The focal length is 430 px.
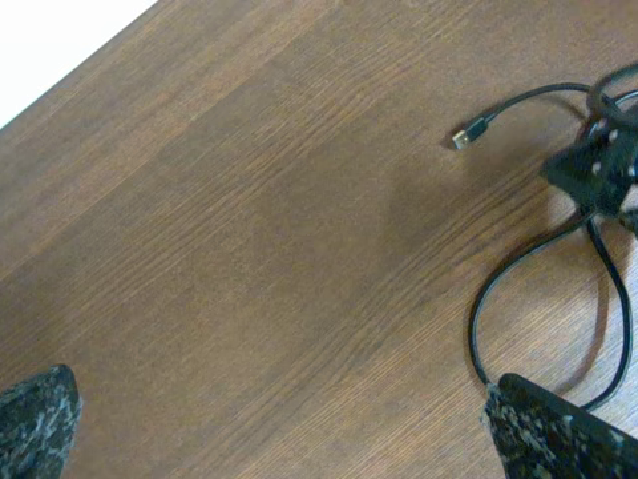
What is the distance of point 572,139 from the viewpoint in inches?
14.95

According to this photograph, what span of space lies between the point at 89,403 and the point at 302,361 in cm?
19.9

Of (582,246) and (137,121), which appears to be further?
(137,121)

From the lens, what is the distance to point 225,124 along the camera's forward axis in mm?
421

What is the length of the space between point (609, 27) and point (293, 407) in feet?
1.425

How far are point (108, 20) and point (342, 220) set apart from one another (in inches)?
13.03

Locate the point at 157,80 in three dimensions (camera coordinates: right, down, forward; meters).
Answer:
(-0.169, -0.166, 0.440)

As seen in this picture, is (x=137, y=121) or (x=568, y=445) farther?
(x=137, y=121)

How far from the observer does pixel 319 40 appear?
42.9 cm

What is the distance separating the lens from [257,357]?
36.9 centimetres

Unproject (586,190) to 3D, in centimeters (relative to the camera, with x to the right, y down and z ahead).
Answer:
(16.2, -2.9, 26.9)

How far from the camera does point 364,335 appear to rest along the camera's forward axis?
1.193 feet

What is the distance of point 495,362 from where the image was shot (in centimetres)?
34.8

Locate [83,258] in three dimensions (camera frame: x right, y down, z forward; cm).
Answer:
(-23.1, 1.9, 40.7)

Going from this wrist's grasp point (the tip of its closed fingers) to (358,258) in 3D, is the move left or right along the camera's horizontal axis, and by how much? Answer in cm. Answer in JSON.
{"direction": "right", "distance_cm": 4.0}

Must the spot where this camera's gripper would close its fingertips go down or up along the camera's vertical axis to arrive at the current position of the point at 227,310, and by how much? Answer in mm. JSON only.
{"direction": "down", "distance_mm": 29}

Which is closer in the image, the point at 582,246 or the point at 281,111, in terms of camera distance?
the point at 582,246

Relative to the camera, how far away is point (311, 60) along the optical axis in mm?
425

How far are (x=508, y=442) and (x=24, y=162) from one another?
509 millimetres

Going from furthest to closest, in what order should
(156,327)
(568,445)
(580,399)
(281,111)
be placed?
(281,111) → (156,327) → (580,399) → (568,445)

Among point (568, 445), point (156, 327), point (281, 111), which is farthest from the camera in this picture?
point (281, 111)

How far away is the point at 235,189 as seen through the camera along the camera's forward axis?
0.405 meters

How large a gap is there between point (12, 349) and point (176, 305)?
17.1 cm

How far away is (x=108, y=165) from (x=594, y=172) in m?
0.413

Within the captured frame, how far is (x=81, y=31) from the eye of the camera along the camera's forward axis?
1.422 ft

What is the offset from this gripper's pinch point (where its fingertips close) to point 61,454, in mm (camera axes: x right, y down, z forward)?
(-46, 10, -11)

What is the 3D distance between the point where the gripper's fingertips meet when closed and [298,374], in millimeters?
280
